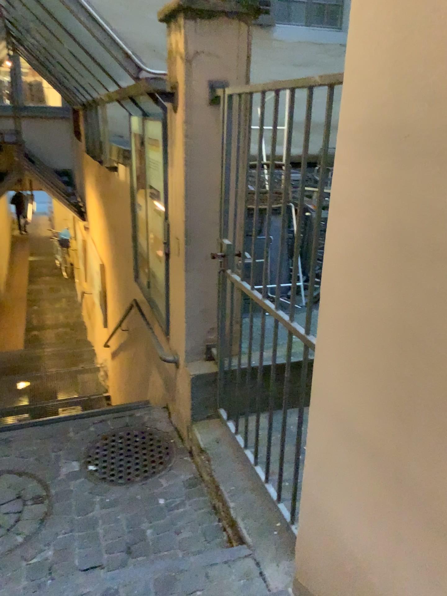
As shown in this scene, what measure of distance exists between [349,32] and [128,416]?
2740 millimetres

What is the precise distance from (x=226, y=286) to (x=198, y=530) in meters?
1.21

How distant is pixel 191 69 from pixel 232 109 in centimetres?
28

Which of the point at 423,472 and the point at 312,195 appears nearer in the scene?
the point at 423,472

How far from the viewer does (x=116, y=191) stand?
4.50 m

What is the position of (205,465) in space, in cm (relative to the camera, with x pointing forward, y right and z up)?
(256, -9, -91)

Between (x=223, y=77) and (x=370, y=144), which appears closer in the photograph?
(x=370, y=144)

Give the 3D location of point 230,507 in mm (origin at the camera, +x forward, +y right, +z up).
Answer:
(2250, 36, -987)

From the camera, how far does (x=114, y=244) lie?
4.71m

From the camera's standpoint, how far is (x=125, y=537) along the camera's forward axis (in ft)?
7.32

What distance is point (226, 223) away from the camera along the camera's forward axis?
246 cm

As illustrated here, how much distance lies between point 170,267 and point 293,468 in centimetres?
130

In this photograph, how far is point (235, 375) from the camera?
275 cm

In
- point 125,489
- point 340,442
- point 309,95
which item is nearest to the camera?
point 340,442

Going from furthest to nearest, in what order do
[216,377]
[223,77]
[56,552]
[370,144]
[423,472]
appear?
[216,377], [223,77], [56,552], [370,144], [423,472]

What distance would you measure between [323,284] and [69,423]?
2.35m

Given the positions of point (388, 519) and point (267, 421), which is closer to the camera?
point (388, 519)

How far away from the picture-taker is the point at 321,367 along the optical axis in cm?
132

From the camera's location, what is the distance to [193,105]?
2365 mm

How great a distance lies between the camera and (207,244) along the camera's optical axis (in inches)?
100

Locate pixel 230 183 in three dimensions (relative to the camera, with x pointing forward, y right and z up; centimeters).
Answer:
(239, 4, 52)

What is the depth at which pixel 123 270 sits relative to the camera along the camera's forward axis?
4605 mm

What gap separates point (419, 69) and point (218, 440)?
7.13 feet
